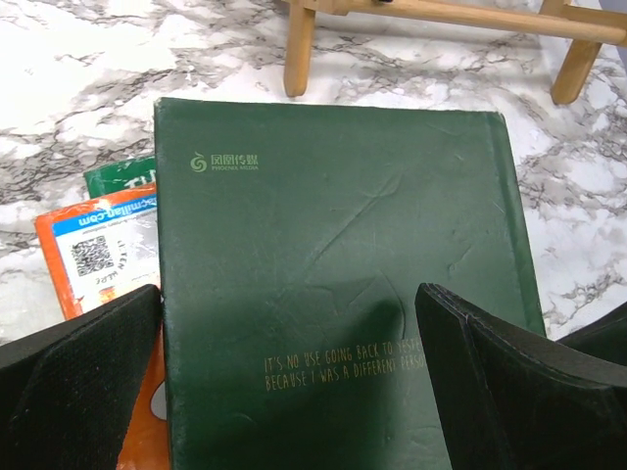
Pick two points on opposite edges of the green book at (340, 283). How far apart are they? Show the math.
Physical span ≈ 14.5 cm
Opposite edges: (162, 283), (535, 283)
Span in pixels = 535 - 162 = 373 px
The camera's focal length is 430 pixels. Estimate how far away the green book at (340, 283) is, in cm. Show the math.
Distance from the camera = focal length * physical span / span in pixels = 430 * 14.5 / 373 = 16.7 cm
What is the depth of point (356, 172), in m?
0.16
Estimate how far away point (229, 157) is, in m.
0.15
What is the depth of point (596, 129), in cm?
52.4
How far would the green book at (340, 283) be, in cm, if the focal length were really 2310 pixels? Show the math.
Distance from the camera = focal length * physical span / span in pixels = 2310 * 14.5 / 373 = 89.8 cm
